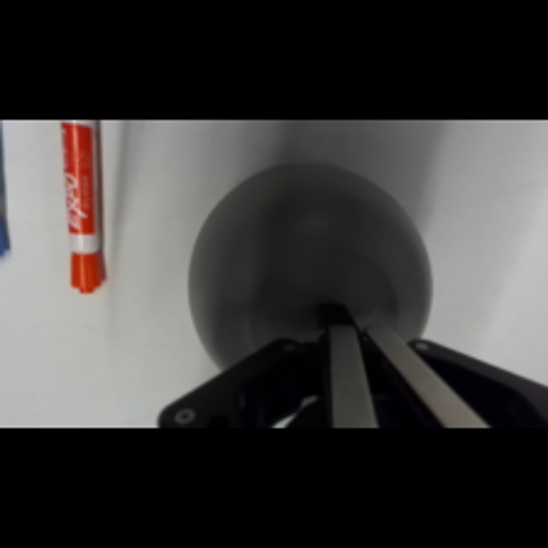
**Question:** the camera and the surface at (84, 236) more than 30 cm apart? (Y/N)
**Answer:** N

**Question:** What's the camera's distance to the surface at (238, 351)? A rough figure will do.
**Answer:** 15 cm

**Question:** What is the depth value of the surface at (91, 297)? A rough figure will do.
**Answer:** 22 cm

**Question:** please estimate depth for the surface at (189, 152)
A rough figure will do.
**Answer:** 19 cm

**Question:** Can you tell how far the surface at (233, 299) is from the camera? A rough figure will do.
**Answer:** 15 cm

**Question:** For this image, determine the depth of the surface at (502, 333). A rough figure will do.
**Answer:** 25 cm

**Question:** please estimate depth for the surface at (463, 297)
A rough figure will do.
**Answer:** 24 cm

